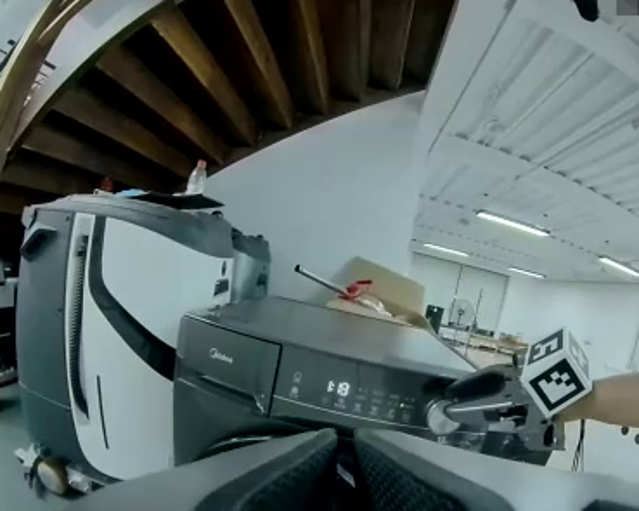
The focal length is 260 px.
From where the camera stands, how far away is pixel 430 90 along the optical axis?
160.8 cm

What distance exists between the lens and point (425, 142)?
6.738ft

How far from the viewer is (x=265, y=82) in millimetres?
1327

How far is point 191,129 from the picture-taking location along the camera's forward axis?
1434mm

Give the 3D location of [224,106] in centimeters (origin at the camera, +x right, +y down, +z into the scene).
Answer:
(-52.5, -83.5, 136.6)

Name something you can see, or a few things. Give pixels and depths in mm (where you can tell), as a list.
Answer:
- white appliance (118, 331): 573 mm
- dial (447, 418)

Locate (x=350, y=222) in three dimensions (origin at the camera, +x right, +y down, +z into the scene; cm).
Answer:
(21.9, -23.6, 185.9)

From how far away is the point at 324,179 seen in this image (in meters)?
1.866

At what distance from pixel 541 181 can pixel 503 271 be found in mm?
3453

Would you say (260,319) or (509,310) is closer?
(260,319)

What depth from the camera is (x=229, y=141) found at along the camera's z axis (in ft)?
5.914

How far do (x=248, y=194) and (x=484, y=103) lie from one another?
195.9cm

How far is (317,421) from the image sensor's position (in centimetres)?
36.9

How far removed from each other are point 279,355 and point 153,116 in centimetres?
144.5

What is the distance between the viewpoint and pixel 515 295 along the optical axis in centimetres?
526.0

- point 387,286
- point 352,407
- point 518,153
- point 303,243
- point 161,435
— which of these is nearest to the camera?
point 352,407

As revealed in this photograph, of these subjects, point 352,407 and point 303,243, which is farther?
point 303,243

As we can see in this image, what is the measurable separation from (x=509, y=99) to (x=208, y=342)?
2.422 meters
